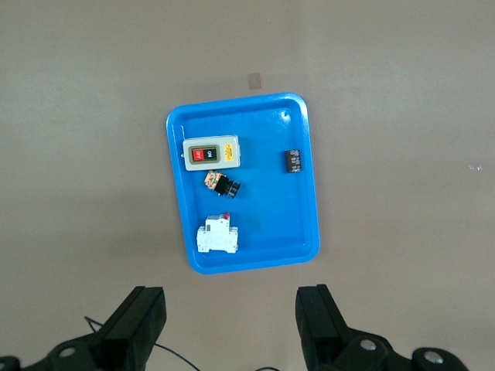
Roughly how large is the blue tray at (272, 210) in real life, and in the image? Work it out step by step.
Actual span ≈ 33.0 cm
Edge pixels: (234, 99), (255, 267)
Apparent span = √((255 − 234)² + (267 − 99)²) = 169 px
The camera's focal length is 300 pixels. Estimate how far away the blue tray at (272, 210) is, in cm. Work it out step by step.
Distance = focal length × actual span ÷ apparent span = 300 × 33.0 ÷ 169 = 58.6 cm
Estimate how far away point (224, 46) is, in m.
0.56
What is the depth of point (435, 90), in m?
0.58
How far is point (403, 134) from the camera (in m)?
0.59
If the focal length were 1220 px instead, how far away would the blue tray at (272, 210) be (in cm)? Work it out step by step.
Distance = focal length × actual span ÷ apparent span = 1220 × 33.0 ÷ 169 = 238.2 cm
